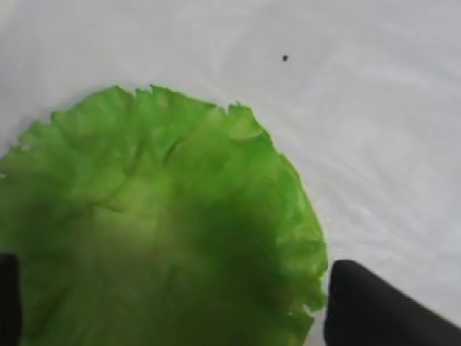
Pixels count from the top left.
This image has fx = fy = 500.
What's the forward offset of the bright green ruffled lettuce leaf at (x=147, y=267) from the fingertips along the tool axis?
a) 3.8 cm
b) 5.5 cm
a)
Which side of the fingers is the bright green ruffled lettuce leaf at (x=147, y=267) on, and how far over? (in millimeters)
left: 11 mm
